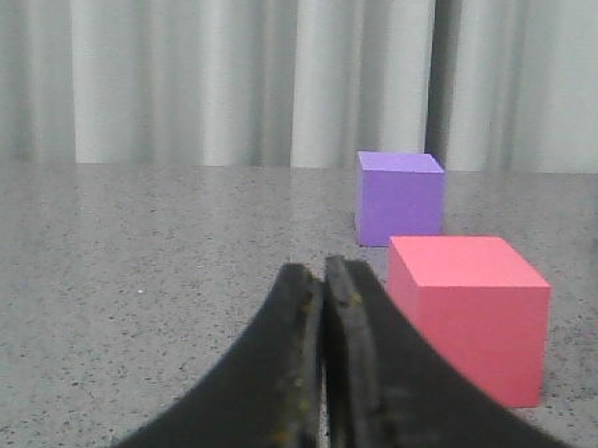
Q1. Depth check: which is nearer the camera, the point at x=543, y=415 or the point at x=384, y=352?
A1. The point at x=384, y=352.

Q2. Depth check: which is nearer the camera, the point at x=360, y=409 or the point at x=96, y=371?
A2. The point at x=360, y=409.

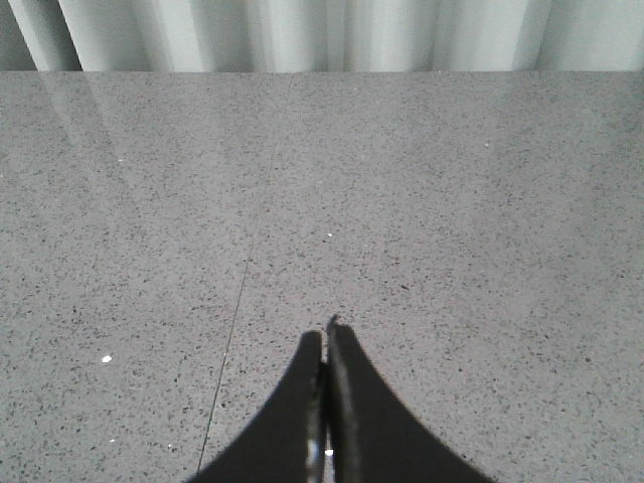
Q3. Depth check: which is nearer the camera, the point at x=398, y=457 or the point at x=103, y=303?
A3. The point at x=398, y=457.

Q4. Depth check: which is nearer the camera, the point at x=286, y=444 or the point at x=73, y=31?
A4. The point at x=286, y=444.

